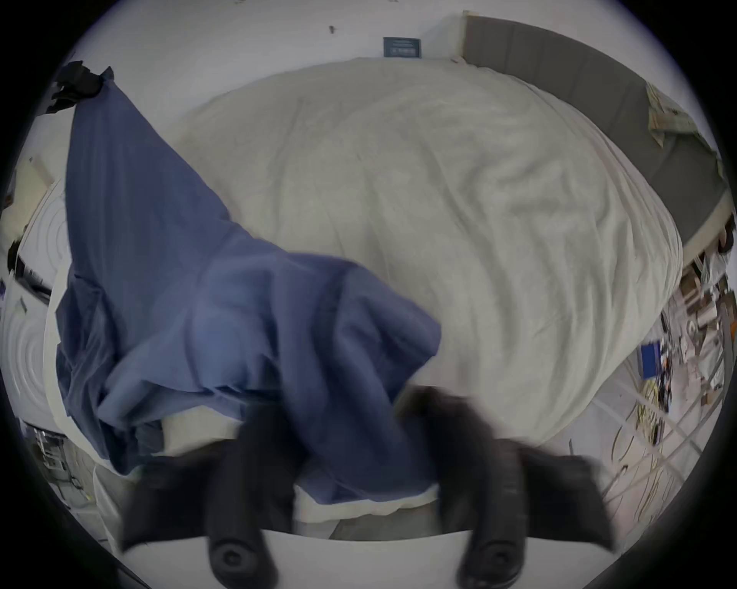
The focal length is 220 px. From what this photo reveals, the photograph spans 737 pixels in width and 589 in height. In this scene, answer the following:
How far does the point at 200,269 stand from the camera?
4.96 inches

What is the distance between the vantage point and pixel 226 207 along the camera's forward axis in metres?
0.16

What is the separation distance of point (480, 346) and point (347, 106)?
0.32 metres

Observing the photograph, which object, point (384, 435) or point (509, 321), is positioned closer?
point (384, 435)

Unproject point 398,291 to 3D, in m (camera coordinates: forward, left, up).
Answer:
(0.123, -0.017, 0.002)

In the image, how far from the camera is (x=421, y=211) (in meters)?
0.14

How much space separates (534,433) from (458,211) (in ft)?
0.53

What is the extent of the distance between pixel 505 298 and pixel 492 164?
0.469 feet

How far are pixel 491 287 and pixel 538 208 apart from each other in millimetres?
104

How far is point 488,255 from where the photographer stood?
12.9 cm

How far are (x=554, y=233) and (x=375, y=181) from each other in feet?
0.51

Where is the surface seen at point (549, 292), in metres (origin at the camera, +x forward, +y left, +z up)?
(0.118, -0.125, 0.002)

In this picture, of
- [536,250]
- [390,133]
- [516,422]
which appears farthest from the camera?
[390,133]

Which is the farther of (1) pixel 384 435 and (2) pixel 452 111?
(2) pixel 452 111

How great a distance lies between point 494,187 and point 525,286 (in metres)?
0.09

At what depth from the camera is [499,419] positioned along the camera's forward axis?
98 millimetres

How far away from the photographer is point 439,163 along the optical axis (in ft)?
0.54

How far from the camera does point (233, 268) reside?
0.392 feet

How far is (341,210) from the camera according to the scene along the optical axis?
0.15 metres

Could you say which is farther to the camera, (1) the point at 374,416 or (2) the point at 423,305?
(2) the point at 423,305

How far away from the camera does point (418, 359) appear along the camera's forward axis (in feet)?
0.35

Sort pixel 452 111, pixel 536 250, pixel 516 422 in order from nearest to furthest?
pixel 516 422, pixel 536 250, pixel 452 111

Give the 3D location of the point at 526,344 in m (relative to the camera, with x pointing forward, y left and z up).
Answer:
(0.109, -0.096, -0.030)
